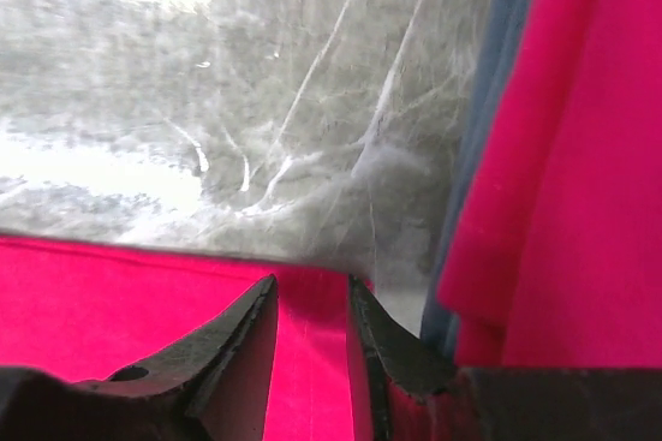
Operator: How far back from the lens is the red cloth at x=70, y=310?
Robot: around 16.9 centimeters
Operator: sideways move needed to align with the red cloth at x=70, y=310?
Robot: 8.7 centimeters left
